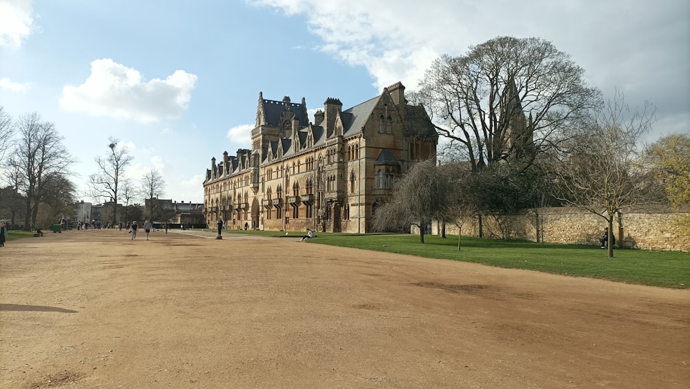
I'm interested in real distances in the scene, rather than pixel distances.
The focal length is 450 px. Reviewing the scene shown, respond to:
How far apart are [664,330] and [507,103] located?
3700cm

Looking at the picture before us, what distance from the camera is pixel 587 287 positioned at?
14.8m

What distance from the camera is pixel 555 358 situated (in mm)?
7242

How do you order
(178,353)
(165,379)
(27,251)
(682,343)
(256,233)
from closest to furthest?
(165,379) < (178,353) < (682,343) < (27,251) < (256,233)

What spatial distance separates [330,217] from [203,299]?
49.1 meters

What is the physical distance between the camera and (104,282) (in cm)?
1387

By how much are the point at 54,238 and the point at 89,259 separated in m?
28.3

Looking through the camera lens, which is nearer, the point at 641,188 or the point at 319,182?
the point at 641,188

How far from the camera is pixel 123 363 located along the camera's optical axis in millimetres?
6492

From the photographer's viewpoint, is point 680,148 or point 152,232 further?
point 152,232

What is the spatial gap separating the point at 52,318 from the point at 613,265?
20437mm

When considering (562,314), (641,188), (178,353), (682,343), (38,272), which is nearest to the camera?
(178,353)

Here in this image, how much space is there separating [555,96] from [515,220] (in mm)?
12029

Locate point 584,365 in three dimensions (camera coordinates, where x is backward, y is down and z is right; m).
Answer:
(-6.95, 2.65, 3.70)

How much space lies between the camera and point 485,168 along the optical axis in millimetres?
42281

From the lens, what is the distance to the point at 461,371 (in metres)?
6.57

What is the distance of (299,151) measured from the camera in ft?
229

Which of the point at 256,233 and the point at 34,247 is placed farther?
the point at 256,233

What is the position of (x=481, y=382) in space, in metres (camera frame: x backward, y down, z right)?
(-6.15, 2.57, 1.87)

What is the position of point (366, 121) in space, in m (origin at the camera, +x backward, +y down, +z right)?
(-53.81, -8.67, 2.52)

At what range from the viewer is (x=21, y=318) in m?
8.94

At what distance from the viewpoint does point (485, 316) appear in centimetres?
1016

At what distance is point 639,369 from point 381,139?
48.9 metres
